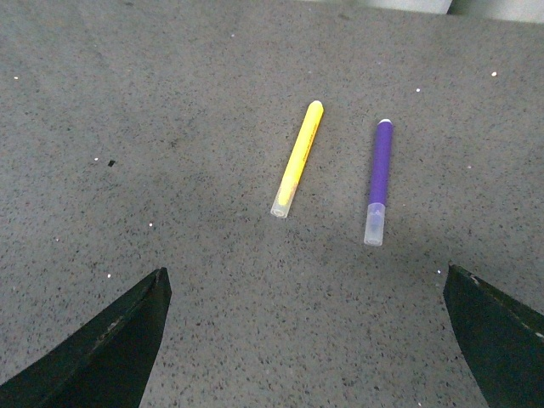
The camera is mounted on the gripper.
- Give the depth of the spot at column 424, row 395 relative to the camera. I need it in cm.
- Close to 23.9 cm.
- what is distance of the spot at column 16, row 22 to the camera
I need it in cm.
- That's 42.7 cm.
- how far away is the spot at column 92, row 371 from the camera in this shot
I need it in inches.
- Its depth is about 2.5 in.
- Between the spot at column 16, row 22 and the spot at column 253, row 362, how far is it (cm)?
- They're about 50.0 cm apart.
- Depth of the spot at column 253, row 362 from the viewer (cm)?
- Around 24.9 cm.
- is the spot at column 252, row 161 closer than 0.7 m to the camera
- Yes
